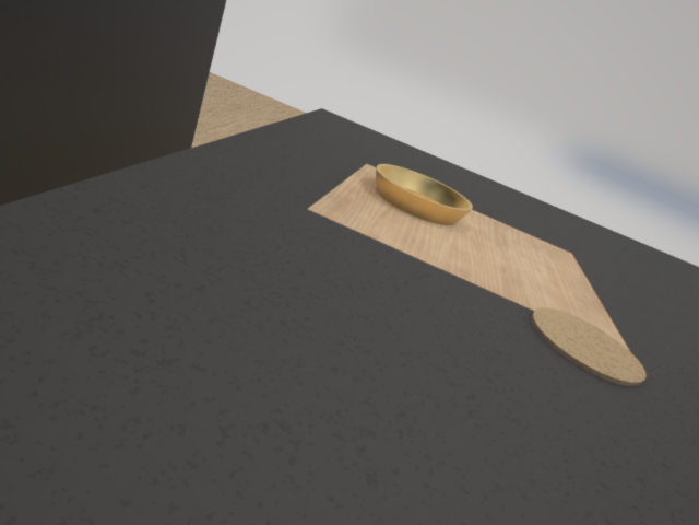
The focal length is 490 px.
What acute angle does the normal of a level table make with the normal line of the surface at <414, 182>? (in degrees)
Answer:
67
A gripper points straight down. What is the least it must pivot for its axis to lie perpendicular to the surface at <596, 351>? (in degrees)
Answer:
0
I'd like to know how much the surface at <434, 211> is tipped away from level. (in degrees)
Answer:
68
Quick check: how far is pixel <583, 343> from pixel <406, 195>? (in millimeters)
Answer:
250
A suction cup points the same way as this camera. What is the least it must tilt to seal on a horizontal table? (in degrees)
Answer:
67
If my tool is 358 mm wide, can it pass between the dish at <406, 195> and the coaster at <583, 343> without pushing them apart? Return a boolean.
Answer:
False
